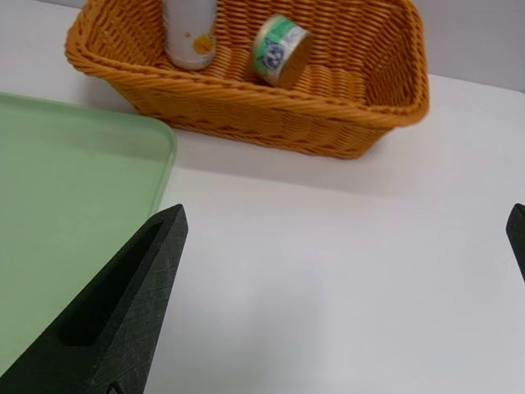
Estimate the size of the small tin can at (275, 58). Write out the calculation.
Physical size ≈ 5.9 cm
Edges: (263, 79), (297, 24)
Apparent size = √((297 - 263)² + (79 - 24)²) = 65 px
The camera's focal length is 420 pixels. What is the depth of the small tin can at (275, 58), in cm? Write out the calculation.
Depth = focal length × physical size / apparent size = 420 × 5.9 / 65 = 38.1 cm
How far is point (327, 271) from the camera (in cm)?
34.8
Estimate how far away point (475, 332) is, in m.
0.339
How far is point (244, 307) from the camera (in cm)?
32.0
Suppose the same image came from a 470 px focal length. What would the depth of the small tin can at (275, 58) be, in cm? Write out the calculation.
Depth = focal length × physical size / apparent size = 470 × 5.9 / 65 = 42.7 cm
